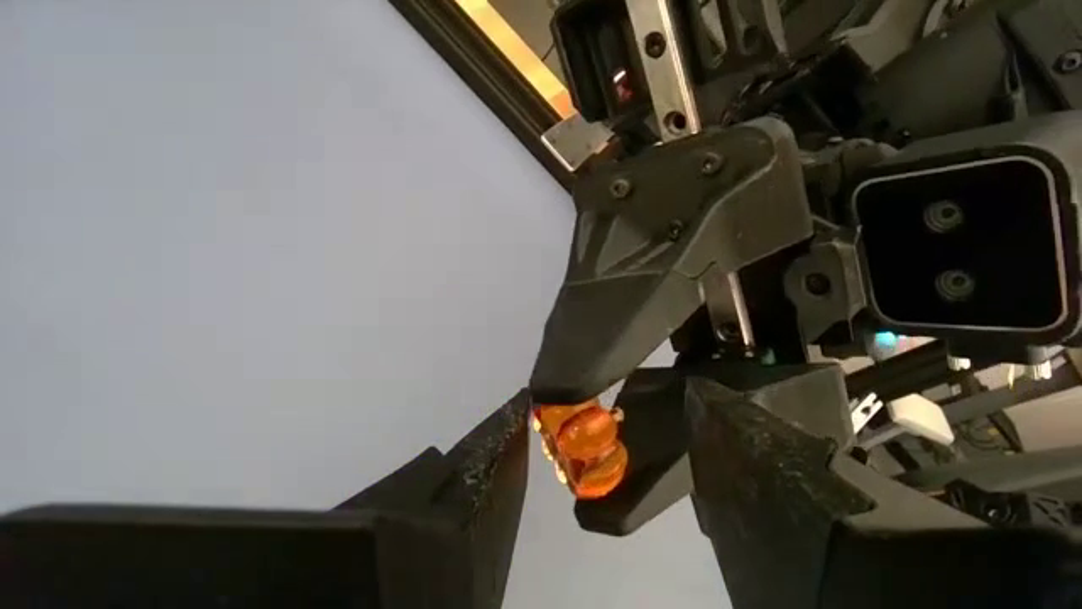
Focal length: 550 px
Input: Could you tell me the width of the orange trinket at x=580, y=444, in centimeters? Just the number.
Output: 1.4
